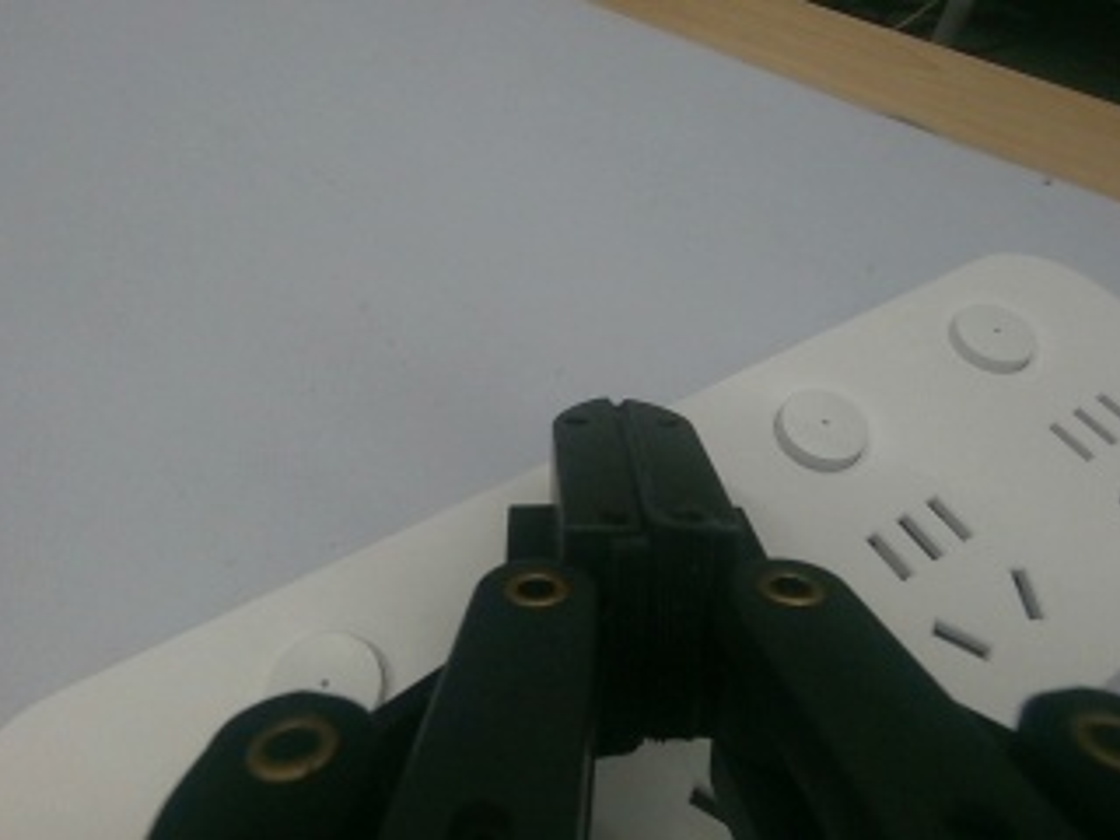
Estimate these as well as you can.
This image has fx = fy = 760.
Camera-frame coordinates of the round button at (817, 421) (x right, y down, z forward), in centimetres?
(4.6, 0.0, 12.2)
Relative to the camera, what is the 3D location of the power strip? Give three values in centimetres along the axes x right, y down, z forward.
(7.4, 0.5, 12.2)
